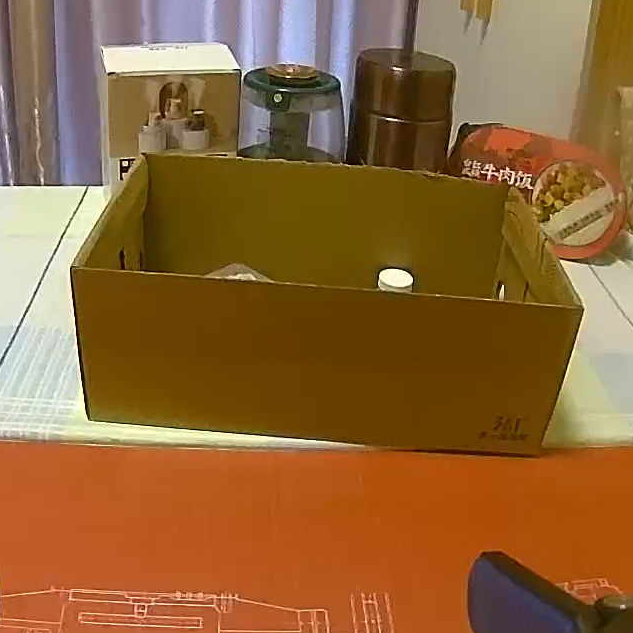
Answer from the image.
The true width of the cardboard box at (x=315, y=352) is 13 inches.
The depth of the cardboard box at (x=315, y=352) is 19 inches.
